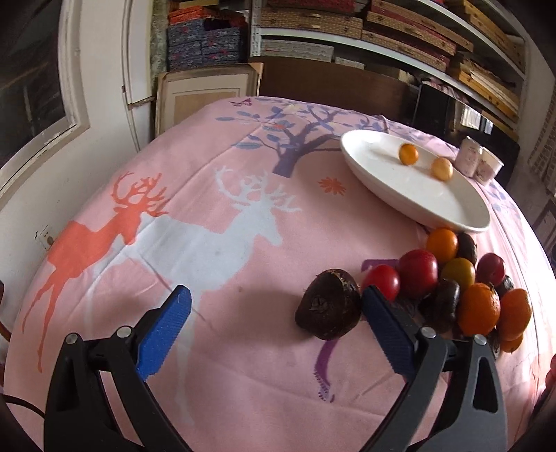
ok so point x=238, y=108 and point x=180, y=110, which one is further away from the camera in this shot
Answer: point x=180, y=110
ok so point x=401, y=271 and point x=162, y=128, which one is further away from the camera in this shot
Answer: point x=162, y=128
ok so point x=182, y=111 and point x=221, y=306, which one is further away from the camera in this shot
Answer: point x=182, y=111
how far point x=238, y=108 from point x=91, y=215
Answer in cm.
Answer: about 41.1 cm
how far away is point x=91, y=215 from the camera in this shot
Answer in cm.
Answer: about 16.7 cm
